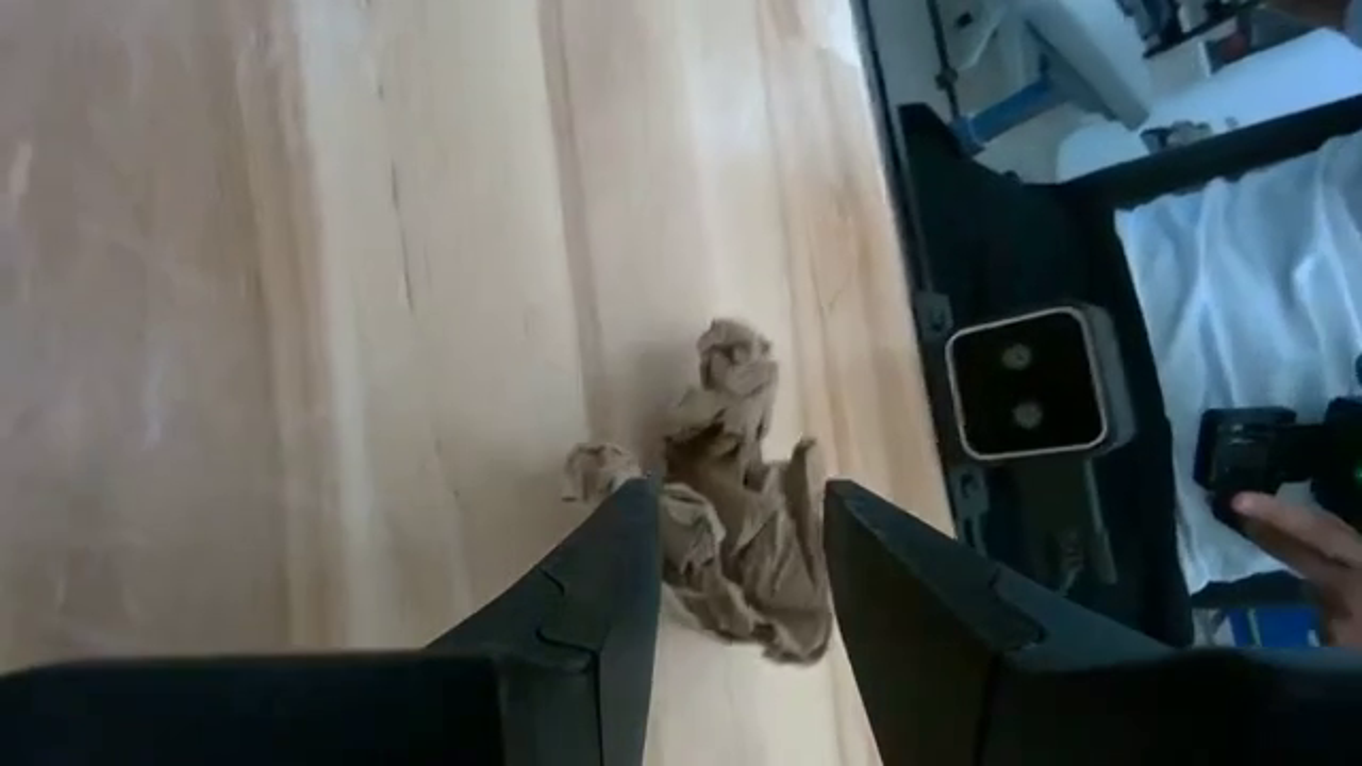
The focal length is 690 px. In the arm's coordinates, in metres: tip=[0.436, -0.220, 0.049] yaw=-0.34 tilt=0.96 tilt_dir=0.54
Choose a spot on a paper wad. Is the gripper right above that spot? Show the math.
Paper wad: at (731, 558)
Spot straight below the gripper: (603, 535)
Gap right in the picture ≈ 0.015 m
Gap up in the picture ≈ -0.004 m
Picture right, in the arm's axes = (cos(yaw), sin(yaw)) = (cos(-0.34), sin(-0.34)) = (0.943, -0.333)
Picture up, in the arm's axes = (-sin(yaw), cos(yaw)) = (0.333, 0.943)
Move = gap right × picture right + gap up × picture up = 0.015 × (0.943, -0.333) + (-0.004) × (0.333, 0.943) = (0.013, -0.009) m
Goal = tip + move = (0.436, -0.220) + (0.013, -0.009) = (0.449, -0.229) m
Distance to move = √(0.013² + (-0.009)²) = 0.016 m
Lined up (within 0.02 m)? 0.016 < 0.02, so yes
